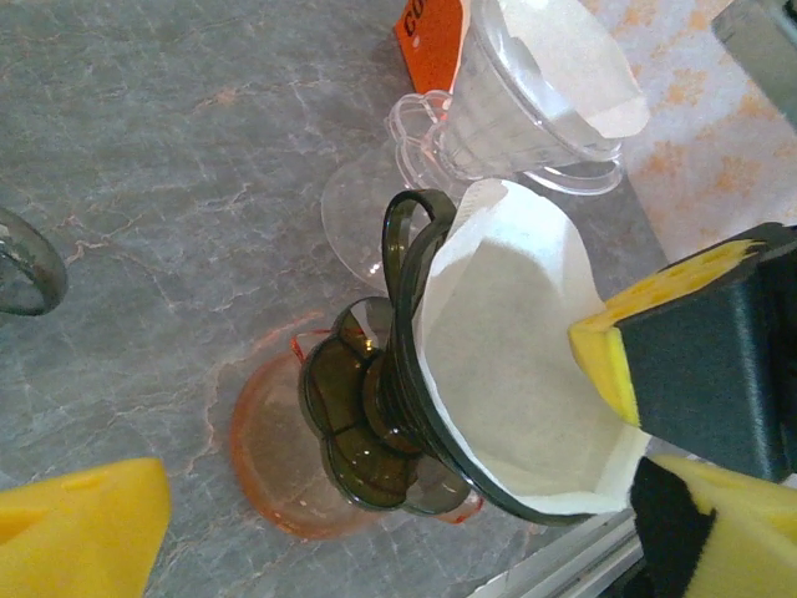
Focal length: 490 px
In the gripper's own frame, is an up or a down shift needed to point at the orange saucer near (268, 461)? Down
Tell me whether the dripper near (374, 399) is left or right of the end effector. Left
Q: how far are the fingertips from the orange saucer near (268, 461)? 181 millimeters
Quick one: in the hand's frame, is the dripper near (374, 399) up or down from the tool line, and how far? Down by 54 millimeters
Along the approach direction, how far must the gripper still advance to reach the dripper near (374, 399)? 97 millimeters
